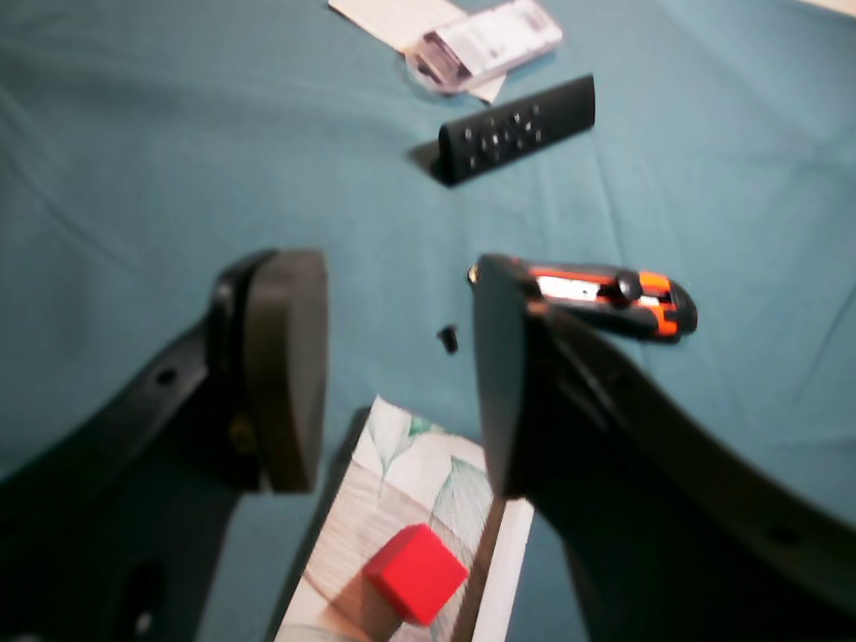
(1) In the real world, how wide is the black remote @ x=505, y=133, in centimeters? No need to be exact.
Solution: Roughly 4 cm.
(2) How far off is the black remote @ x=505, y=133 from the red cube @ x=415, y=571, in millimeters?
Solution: Around 282 mm, point to point.
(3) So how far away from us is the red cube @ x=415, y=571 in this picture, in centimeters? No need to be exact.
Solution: Its depth is about 24 cm.
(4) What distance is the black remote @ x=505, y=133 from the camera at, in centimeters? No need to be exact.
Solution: The black remote @ x=505, y=133 sits about 38 cm away.
